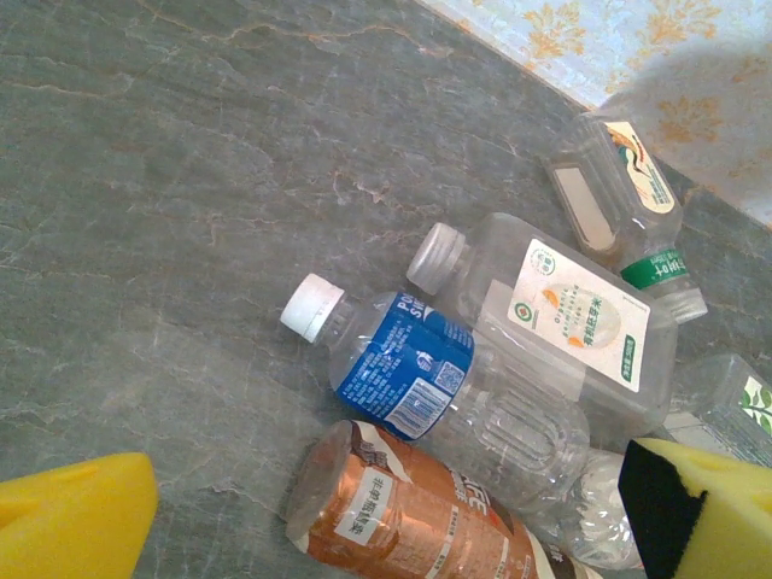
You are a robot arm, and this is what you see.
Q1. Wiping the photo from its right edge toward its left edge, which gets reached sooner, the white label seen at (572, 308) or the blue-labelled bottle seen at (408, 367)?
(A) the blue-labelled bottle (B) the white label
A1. B

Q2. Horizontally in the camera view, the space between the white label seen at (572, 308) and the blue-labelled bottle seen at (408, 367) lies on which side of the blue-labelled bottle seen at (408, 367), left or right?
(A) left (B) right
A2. B

